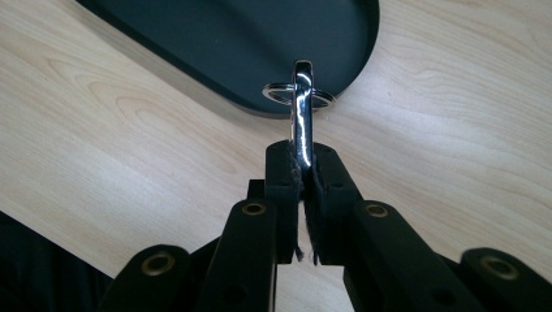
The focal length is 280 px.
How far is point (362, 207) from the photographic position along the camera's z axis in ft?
0.246

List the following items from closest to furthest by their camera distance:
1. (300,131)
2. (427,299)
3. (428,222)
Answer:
(427,299), (300,131), (428,222)

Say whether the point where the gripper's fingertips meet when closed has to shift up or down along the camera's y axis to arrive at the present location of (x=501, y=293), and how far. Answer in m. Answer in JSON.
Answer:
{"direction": "down", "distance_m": 0.019}

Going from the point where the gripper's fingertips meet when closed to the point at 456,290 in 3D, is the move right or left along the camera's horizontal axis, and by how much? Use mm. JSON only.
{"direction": "right", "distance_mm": 23}

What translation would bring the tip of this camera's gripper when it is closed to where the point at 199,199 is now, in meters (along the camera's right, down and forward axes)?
(-0.075, 0.032, 0.134)

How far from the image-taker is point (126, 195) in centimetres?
25.0

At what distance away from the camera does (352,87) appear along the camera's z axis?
243 mm

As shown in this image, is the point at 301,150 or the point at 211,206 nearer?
the point at 301,150

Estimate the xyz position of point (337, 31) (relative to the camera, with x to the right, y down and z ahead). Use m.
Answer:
(0.054, -0.107, 0.242)

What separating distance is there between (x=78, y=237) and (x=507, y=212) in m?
0.370

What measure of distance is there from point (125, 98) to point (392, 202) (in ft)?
0.824

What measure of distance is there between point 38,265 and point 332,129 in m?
0.332

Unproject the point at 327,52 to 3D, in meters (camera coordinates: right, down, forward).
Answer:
(0.045, -0.089, 0.242)

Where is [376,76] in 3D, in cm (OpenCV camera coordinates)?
(8.7, -6.9, 24.3)

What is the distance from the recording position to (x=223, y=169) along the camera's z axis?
246 millimetres

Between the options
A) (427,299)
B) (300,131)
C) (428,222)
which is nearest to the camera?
(427,299)

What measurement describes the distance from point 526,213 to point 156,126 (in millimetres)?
323

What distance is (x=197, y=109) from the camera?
249 mm

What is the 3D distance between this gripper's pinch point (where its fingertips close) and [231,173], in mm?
142

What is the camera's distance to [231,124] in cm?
24.8

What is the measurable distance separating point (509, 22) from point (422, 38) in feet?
0.242

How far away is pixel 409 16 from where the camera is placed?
0.243 metres

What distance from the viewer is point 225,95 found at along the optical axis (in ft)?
0.747

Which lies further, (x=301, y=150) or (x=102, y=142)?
(x=102, y=142)

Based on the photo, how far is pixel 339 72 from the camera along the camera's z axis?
0.241 meters

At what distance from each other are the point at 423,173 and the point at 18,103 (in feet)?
1.203

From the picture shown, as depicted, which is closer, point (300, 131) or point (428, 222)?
point (300, 131)
